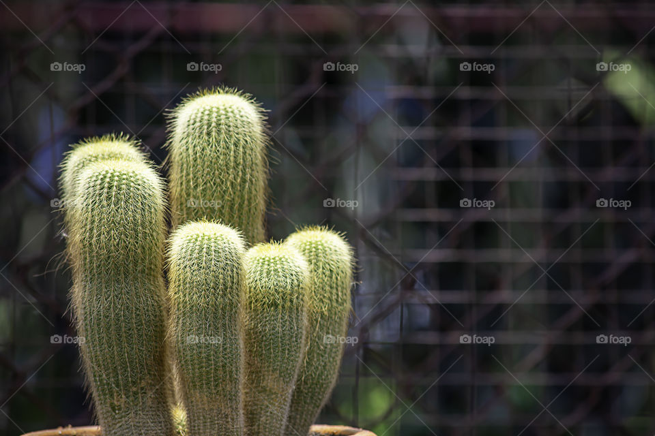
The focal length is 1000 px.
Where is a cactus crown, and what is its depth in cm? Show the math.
Position in the image: (219, 160)
Opposite edges: (211, 89), (248, 240)
Size in pixels = √((248 - 211)² + (240 - 89)²) = 155 px
Physical size ≈ 9.0 cm
Distance from the camera = focal length × physical size / size in pixels = 1000 × 9.0 / 155 = 58.1 cm
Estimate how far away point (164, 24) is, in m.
0.703
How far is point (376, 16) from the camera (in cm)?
73.3
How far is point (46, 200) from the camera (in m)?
0.696
